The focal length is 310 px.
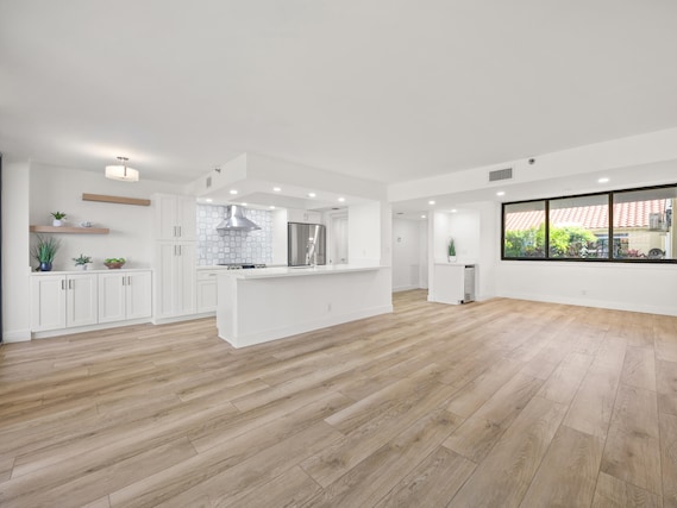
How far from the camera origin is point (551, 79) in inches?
93.6

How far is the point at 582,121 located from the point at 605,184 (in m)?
2.06

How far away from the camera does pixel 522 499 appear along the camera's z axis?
151cm

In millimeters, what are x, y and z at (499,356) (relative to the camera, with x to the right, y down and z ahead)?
(1820, 1158, 3510)

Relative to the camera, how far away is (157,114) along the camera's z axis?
2.99 metres

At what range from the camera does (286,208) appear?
7227 millimetres

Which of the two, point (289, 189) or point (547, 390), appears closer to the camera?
point (547, 390)

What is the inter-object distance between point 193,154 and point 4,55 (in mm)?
2041

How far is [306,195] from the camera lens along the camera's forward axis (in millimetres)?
5310

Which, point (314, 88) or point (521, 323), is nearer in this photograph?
point (314, 88)

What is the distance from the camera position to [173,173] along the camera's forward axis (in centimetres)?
513

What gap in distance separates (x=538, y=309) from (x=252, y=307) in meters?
5.50

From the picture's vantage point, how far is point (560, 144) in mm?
3757

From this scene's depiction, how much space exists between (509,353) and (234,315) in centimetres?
335

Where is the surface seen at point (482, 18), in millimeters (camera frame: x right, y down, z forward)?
(819, -1340, 1762)

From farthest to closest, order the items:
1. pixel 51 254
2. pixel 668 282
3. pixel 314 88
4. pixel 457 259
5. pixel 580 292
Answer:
pixel 457 259 → pixel 580 292 → pixel 668 282 → pixel 51 254 → pixel 314 88

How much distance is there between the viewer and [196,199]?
574 centimetres

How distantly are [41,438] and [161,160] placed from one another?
3.49 m

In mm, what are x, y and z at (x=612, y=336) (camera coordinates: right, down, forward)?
(3825, 1146, 4315)

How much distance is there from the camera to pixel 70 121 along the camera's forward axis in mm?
3169

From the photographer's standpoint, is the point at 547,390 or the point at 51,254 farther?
the point at 51,254

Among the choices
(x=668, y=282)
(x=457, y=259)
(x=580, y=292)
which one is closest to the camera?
(x=668, y=282)

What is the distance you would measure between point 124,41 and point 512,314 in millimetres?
6405
